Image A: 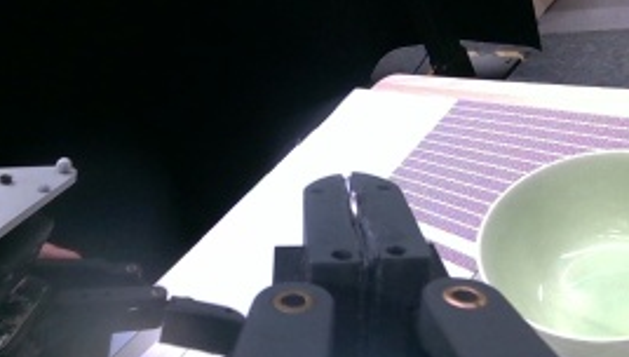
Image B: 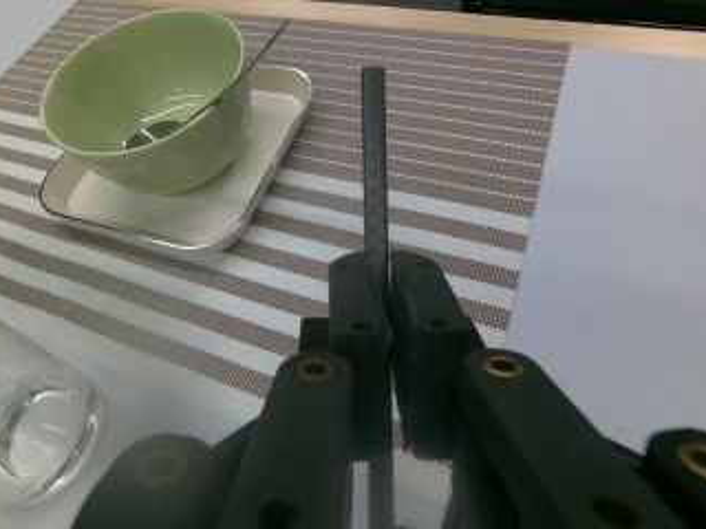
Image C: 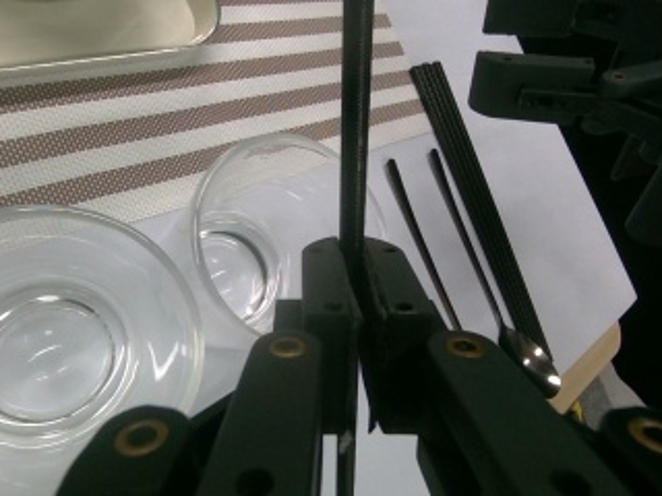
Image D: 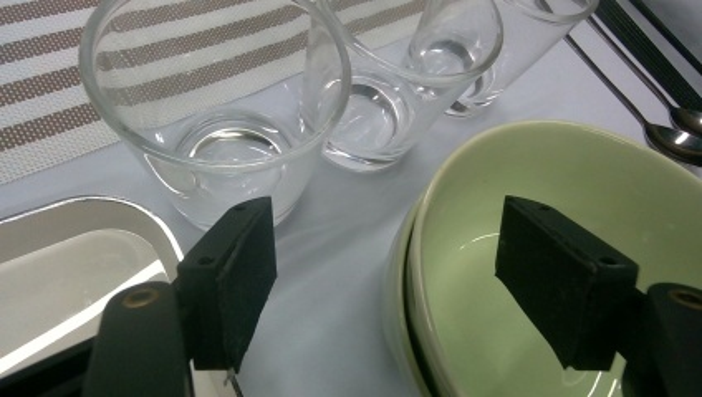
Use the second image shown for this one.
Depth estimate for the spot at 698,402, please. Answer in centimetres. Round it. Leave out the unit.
20

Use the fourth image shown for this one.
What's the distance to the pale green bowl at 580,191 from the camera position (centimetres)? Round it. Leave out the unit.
15

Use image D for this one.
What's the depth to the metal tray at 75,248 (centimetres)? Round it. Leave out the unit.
14

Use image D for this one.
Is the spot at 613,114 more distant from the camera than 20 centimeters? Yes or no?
Yes.

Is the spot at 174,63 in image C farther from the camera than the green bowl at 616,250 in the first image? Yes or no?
No.

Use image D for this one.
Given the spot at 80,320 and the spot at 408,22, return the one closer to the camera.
spot at 80,320

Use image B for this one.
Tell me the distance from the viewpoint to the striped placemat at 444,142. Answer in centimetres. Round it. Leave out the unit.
30

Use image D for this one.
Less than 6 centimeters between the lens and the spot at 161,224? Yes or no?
No.

